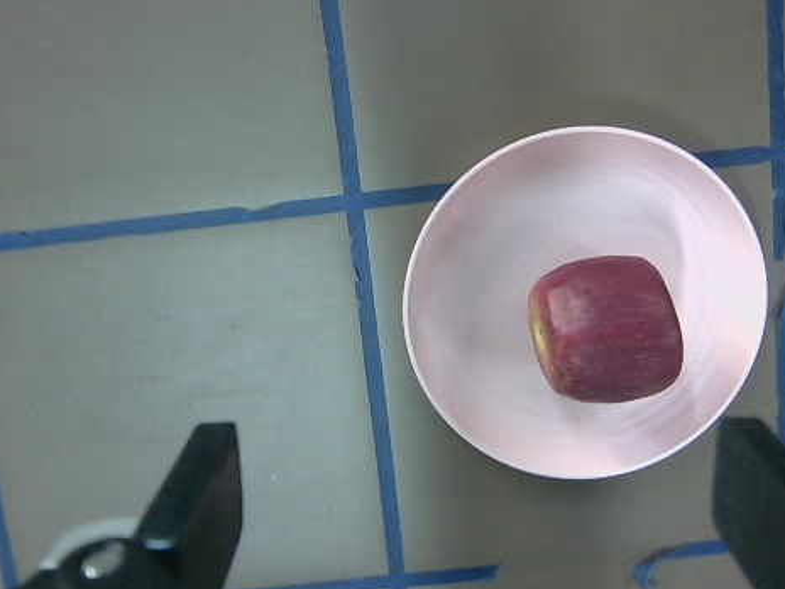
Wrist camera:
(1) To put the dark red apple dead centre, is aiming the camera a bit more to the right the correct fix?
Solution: yes
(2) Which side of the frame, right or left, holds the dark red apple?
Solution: right
